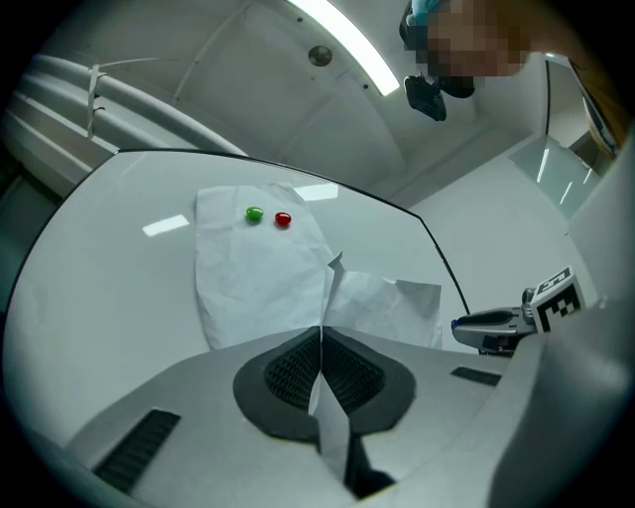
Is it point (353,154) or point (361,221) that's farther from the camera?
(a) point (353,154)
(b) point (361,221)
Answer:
(a)
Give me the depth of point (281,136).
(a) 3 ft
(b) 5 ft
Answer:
(b)
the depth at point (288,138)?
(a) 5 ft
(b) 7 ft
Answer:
(a)
